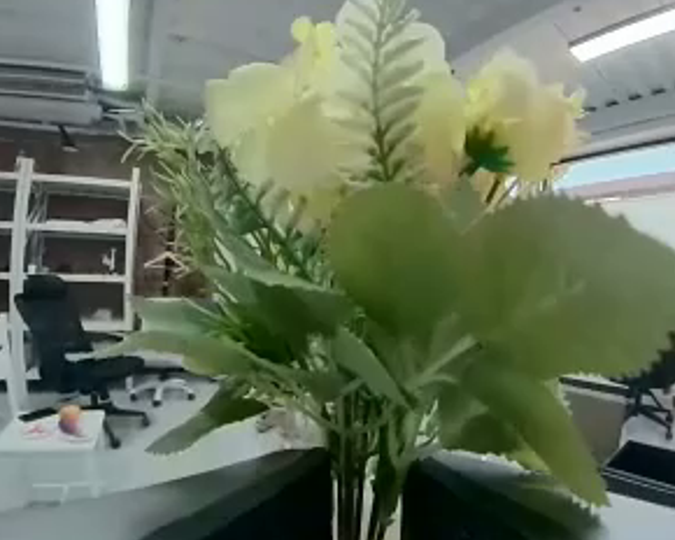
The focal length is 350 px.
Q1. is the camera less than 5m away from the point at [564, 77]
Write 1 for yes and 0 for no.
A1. 1

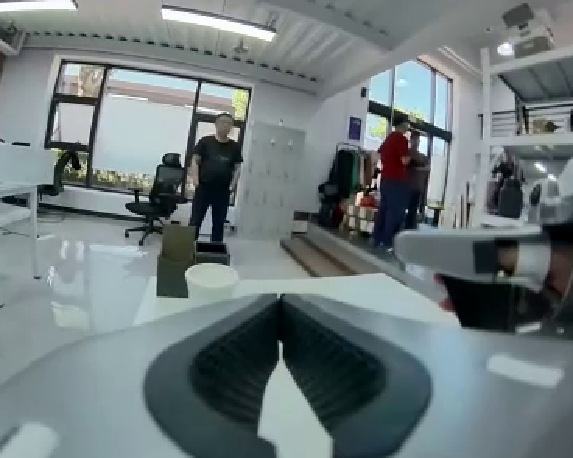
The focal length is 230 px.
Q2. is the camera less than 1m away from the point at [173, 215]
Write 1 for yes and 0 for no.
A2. 0

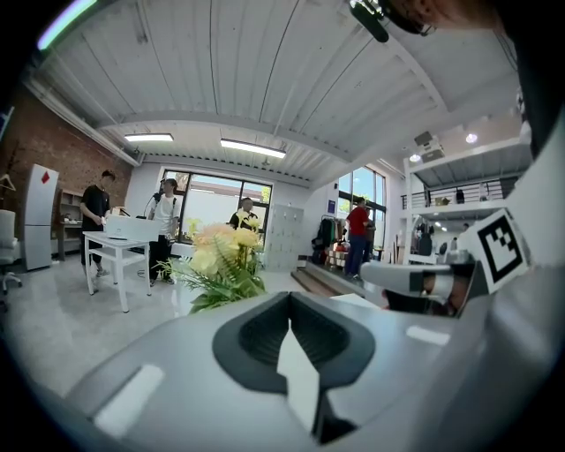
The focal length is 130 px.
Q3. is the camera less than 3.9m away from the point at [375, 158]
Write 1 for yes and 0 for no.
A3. 1

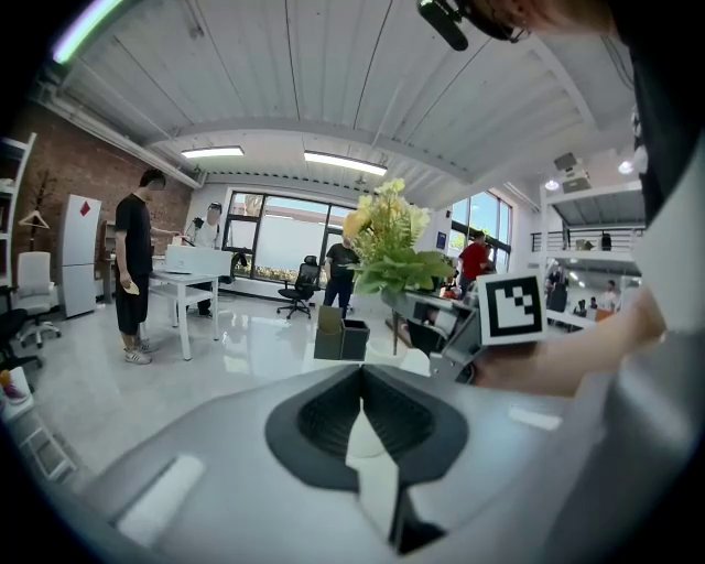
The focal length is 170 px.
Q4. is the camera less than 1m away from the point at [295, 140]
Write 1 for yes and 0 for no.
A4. 0

